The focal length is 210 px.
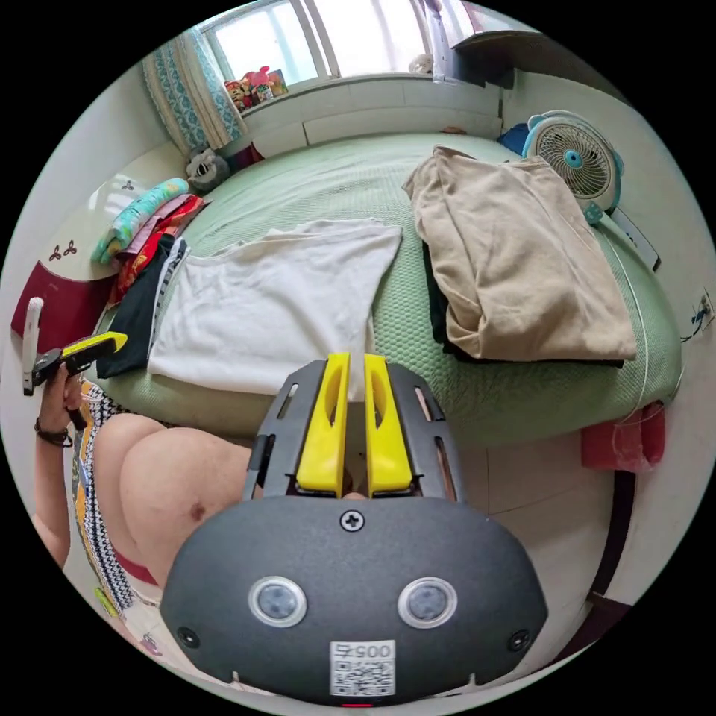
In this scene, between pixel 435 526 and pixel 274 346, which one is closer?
pixel 435 526

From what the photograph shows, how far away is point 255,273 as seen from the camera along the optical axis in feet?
1.124

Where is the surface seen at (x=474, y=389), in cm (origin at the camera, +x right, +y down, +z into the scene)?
(12.3, 2.9, 20.6)

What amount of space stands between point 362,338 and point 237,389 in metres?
0.191

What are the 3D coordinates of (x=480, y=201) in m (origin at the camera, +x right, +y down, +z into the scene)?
(0.140, -0.188, 0.177)

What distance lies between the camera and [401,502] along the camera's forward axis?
49 mm

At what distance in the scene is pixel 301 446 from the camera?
2.73 inches

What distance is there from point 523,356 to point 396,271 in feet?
0.661

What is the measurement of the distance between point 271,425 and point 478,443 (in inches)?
9.83

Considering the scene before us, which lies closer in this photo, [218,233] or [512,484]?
[218,233]

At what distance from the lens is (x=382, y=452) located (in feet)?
0.228

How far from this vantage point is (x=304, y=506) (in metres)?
0.047

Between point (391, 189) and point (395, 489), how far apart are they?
0.544m

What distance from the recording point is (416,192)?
0.252 m

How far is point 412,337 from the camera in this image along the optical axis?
0.758 feet

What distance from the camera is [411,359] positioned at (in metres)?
0.224

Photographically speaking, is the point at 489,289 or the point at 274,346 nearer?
the point at 489,289

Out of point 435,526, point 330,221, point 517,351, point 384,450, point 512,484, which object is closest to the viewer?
point 435,526

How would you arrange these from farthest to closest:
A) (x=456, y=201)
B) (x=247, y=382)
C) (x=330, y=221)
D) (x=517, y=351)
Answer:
(x=330, y=221), (x=247, y=382), (x=456, y=201), (x=517, y=351)

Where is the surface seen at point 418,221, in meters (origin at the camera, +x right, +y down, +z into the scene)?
(0.070, -0.175, 0.218)

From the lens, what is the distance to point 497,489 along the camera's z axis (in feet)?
1.772

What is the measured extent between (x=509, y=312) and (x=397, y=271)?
18.0 cm

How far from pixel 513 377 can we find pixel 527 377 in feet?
0.066
